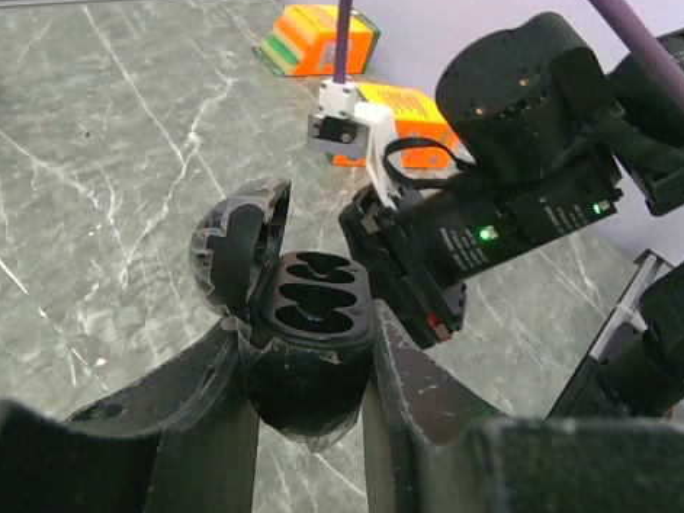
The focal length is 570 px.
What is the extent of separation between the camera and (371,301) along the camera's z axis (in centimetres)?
12.7

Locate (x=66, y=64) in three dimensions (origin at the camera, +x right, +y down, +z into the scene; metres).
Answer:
(-0.297, -0.206, 0.600)

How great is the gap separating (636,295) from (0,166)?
2.210ft

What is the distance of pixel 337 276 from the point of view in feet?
0.441

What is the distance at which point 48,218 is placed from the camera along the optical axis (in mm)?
452

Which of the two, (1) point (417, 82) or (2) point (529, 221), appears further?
(1) point (417, 82)

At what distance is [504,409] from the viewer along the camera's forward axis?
48.2 cm

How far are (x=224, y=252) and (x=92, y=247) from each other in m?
0.391

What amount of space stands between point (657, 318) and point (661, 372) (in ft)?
0.163

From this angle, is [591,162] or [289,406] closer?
[289,406]

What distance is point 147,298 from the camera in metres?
0.433

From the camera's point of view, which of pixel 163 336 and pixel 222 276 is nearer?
pixel 222 276

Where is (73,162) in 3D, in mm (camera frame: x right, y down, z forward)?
(-241, -84, 504)

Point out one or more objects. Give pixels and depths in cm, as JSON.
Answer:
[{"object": "black charging case", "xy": [308, 305], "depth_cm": 12.1}]

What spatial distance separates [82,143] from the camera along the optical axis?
1.724ft

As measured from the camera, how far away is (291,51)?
74.7cm

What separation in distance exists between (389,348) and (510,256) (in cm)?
23.5

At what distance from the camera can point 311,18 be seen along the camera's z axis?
74.9 centimetres
